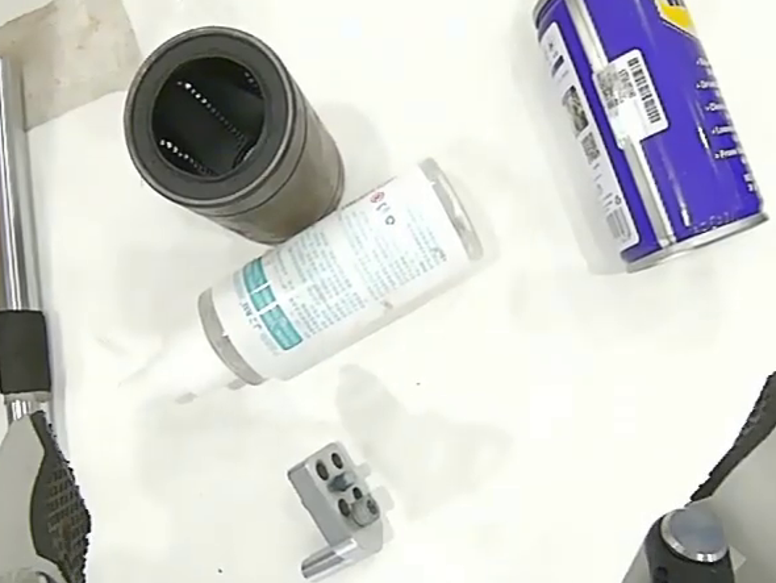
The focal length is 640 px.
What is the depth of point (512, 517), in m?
0.237
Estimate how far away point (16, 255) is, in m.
0.252
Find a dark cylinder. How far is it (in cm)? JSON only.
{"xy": [229, 134], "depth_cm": 21.3}
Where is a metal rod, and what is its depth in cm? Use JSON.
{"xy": [12, 232], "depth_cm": 25.2}
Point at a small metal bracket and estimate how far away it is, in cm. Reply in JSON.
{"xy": [337, 503], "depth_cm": 22.6}
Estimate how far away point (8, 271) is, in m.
0.250
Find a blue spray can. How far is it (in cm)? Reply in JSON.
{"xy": [651, 101], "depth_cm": 18.5}
